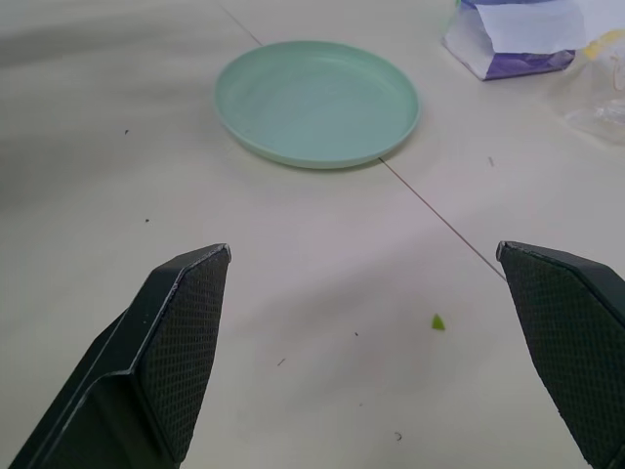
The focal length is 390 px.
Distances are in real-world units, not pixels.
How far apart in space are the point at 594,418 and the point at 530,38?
501mm

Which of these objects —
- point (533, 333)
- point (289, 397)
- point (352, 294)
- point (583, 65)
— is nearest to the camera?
point (533, 333)

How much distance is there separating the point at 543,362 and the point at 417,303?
184mm

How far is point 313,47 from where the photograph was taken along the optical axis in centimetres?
44.3

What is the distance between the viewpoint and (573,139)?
0.41 metres

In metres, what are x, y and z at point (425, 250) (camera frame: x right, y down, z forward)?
(0.091, 0.013, 0.298)

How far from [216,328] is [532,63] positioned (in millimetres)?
519

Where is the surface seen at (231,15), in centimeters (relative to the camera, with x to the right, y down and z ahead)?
(-10.0, -28.9, 50.5)

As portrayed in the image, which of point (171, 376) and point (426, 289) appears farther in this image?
point (426, 289)

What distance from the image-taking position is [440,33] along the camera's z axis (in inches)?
21.00

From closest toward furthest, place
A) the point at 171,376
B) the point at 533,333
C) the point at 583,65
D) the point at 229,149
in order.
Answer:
the point at 171,376, the point at 533,333, the point at 229,149, the point at 583,65

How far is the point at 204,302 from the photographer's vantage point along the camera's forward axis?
0.08 metres

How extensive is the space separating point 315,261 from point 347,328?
0.186 ft

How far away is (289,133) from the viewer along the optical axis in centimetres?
36.5

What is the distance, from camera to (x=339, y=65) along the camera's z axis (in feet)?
1.44

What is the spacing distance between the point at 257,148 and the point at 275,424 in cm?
21.8

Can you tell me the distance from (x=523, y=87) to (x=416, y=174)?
23.6cm

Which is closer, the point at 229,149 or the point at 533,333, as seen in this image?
the point at 533,333

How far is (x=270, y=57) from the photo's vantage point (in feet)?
1.40

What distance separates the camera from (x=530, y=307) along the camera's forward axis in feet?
0.29

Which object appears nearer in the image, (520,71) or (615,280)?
(615,280)

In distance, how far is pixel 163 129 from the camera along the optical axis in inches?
13.83

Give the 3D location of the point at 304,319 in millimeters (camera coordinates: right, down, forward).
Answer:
(-2, 55, 247)
